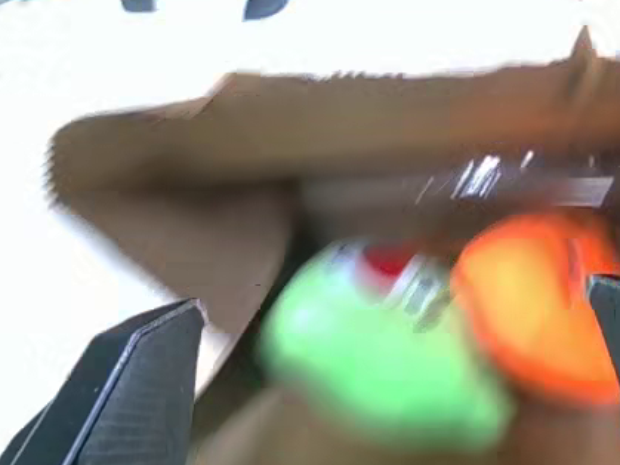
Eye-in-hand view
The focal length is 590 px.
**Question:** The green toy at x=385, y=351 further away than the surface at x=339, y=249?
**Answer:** nope

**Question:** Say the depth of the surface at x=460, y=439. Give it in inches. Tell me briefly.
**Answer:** Depth: 7.3 in.

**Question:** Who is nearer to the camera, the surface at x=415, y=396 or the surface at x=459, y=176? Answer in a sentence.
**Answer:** The surface at x=415, y=396 is closer to the camera.

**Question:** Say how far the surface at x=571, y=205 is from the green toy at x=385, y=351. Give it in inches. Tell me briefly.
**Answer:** Close to 3.6 in.

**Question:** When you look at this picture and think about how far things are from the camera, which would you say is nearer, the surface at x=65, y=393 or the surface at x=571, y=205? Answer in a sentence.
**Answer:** I'd say the surface at x=65, y=393.

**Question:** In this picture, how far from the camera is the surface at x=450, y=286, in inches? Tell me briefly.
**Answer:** Estimated at 8.1 in.

